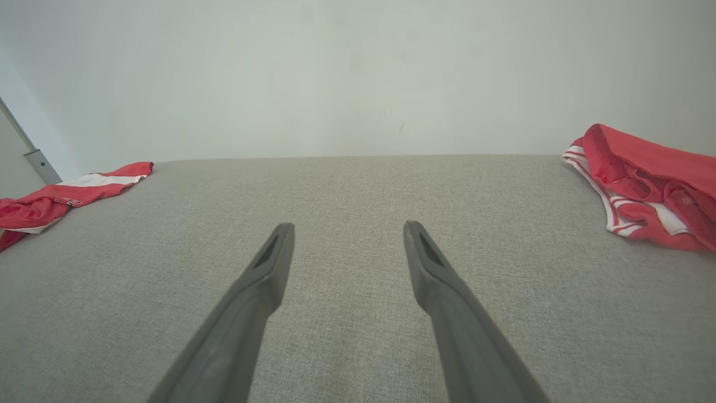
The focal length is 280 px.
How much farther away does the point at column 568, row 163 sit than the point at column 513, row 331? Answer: 169 millimeters.
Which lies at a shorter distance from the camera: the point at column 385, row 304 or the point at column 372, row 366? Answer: The point at column 372, row 366.
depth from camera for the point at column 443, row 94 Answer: 497 millimeters.
